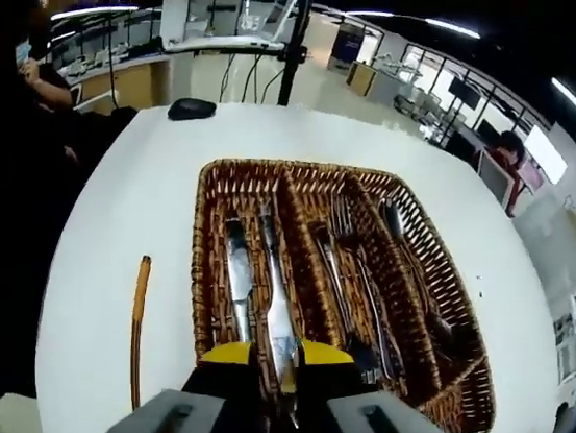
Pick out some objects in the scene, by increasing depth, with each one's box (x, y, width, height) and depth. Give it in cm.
- silver table knife: [260, 205, 38, 189]; 16.1 cm
- brown wooden chopstick: [130, 256, 21, 154]; 18.1 cm
- silver table knife: [226, 217, 26, 125]; 19.6 cm
- silver fork: [331, 196, 66, 184]; 23.7 cm
- black computer mouse: [168, 98, 49, 23]; 34.3 cm

